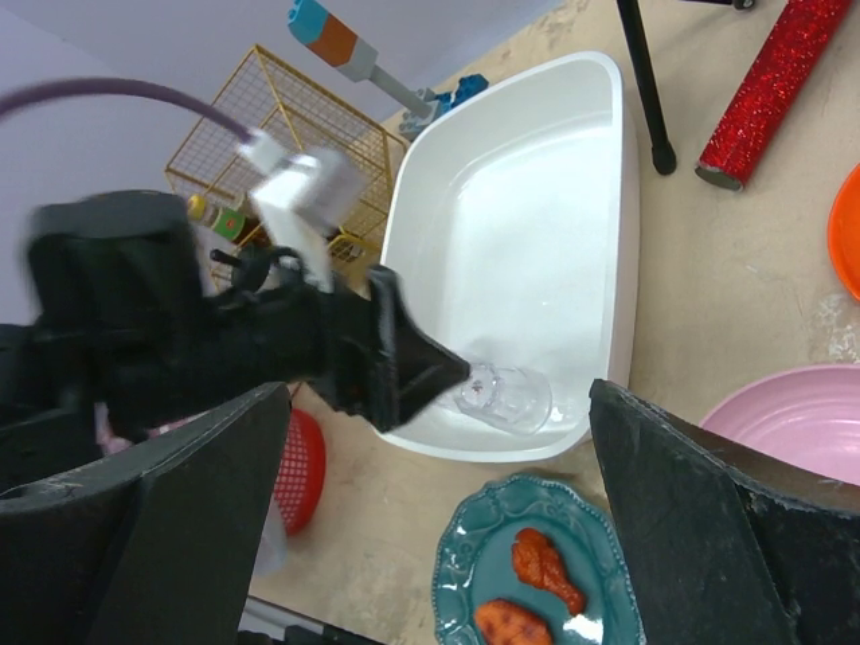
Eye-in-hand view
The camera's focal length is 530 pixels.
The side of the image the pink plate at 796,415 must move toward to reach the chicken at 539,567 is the left.
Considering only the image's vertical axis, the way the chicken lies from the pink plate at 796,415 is down.
